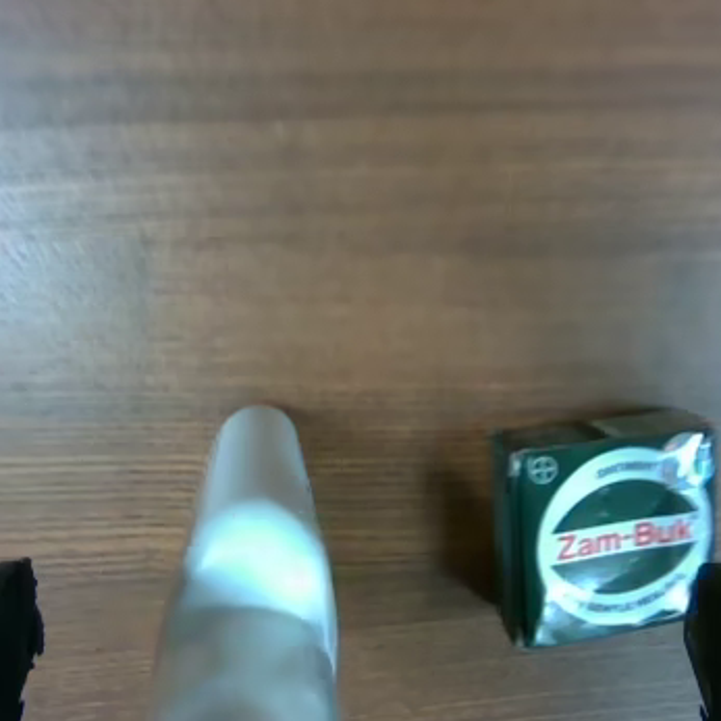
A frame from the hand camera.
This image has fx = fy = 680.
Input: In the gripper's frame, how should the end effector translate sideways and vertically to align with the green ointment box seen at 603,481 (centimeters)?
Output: right 7.0 centimeters; down 4.8 centimeters
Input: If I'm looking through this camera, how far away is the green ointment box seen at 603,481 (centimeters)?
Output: approx. 19.8 centimeters
